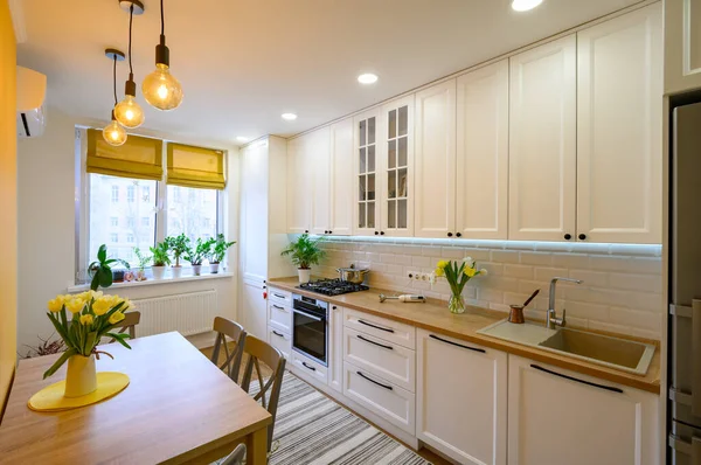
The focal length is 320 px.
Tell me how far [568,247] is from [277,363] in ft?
5.81

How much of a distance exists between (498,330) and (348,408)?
144 centimetres

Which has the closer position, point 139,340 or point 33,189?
point 139,340

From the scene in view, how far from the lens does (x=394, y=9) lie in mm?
1543

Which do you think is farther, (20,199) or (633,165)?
(20,199)

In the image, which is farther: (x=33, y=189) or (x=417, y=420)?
(x=33, y=189)

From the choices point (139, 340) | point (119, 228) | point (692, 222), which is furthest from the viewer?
point (119, 228)

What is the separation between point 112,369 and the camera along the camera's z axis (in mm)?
1579

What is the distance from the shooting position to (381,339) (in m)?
2.29

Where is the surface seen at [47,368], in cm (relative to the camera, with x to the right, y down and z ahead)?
(-151, 68, 161)

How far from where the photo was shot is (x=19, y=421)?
1148 millimetres

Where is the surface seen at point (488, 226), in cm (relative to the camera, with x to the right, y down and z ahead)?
(87, -4, 202)

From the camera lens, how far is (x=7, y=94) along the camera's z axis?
153 centimetres

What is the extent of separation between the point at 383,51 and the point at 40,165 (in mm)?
3156

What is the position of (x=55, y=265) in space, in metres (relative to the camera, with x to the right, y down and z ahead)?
(-2.71, 0.31, 2.97)

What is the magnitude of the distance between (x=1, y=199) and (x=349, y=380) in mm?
2324

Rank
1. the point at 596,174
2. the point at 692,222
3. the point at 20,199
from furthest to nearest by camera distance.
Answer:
the point at 20,199 → the point at 596,174 → the point at 692,222

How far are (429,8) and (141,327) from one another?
150 inches

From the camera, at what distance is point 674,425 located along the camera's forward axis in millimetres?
1123

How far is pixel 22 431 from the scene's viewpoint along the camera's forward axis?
3.58 ft

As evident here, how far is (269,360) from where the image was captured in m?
1.52

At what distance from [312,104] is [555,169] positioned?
1896 millimetres

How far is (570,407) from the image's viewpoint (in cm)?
146
